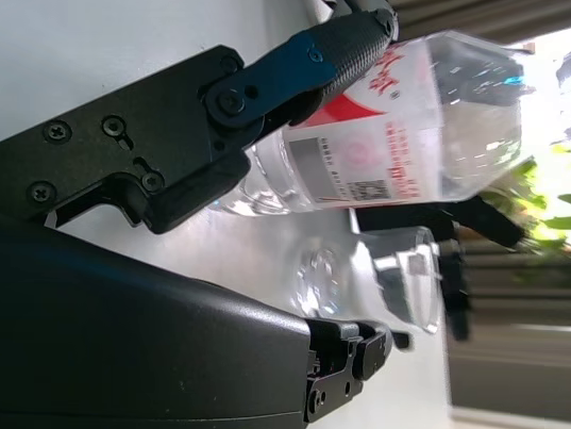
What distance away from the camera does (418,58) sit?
125mm

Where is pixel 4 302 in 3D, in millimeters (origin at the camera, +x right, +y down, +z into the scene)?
(-32, 10, 47)

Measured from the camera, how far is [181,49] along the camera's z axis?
0.201m

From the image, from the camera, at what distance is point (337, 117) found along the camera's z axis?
132 millimetres

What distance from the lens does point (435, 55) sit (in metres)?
0.125

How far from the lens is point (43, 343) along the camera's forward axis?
0.049 metres

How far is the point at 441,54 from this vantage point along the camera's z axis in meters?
0.125

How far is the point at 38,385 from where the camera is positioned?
0.159 feet

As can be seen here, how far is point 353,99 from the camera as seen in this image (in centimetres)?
12.9

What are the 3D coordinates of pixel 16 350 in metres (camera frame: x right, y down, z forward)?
(-0.031, 0.016, 0.047)

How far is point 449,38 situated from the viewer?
12.8cm
